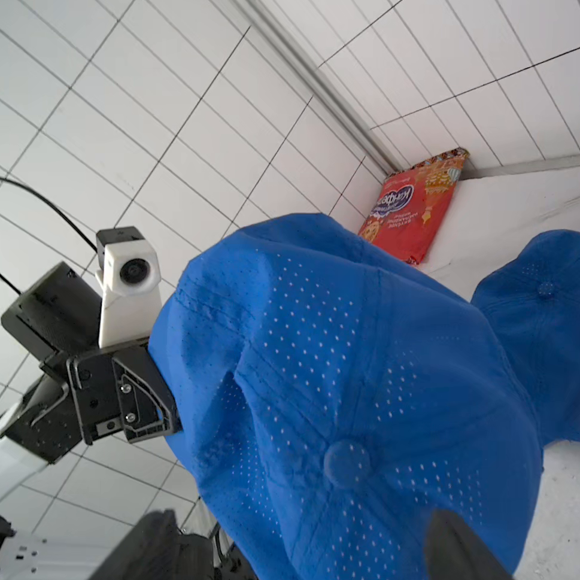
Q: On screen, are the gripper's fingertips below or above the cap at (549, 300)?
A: Below.
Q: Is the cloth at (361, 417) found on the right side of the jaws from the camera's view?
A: Yes.
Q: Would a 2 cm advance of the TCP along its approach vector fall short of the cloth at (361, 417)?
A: Yes.
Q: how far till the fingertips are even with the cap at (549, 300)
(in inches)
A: 11.4
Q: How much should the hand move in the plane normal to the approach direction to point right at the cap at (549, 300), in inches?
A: right by 9.4; down by 3.3
